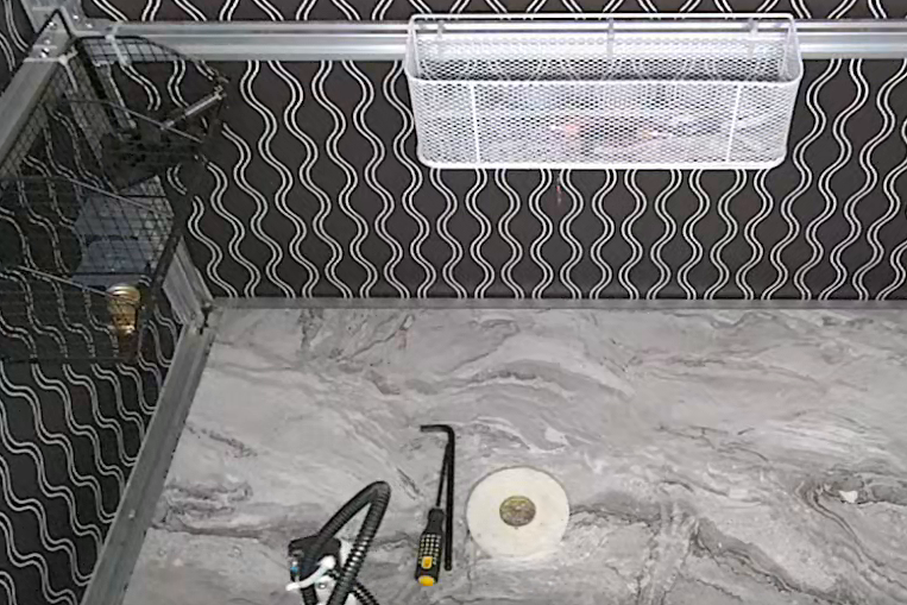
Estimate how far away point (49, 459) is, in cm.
92.4
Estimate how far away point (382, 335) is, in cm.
118.8
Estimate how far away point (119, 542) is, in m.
1.050
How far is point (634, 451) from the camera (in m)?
1.071
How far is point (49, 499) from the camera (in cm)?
92.8
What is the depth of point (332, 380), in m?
1.139
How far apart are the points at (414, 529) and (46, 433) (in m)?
0.392
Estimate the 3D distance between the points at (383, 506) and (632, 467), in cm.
55.7
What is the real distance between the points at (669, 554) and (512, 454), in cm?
22.7
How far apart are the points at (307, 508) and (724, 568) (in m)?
0.479
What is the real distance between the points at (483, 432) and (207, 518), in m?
0.332
